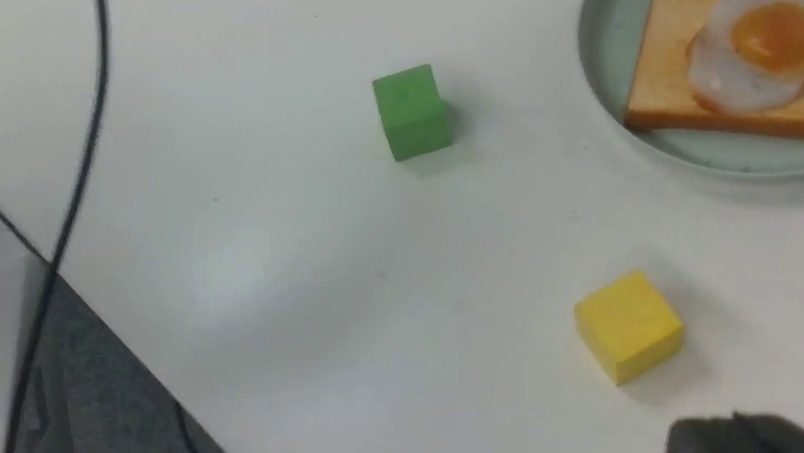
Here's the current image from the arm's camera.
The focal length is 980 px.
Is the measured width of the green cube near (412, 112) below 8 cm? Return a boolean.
true
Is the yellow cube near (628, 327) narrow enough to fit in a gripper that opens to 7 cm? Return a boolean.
true
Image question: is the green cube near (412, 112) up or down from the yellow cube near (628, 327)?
up
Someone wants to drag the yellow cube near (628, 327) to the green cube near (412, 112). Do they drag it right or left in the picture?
left
